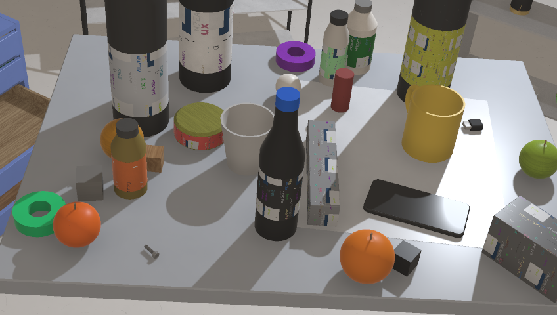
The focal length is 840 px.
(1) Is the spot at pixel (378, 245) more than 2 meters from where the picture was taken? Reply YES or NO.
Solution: NO
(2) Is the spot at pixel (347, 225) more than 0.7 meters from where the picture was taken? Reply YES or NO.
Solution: YES
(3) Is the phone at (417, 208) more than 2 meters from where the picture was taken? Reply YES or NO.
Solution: NO
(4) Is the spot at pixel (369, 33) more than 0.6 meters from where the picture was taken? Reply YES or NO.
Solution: YES
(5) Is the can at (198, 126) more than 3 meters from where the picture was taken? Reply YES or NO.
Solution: NO
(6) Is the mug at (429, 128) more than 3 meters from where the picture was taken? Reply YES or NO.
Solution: NO
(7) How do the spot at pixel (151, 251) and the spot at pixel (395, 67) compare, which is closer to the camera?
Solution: The spot at pixel (151, 251)
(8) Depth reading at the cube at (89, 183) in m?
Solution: 1.2 meters
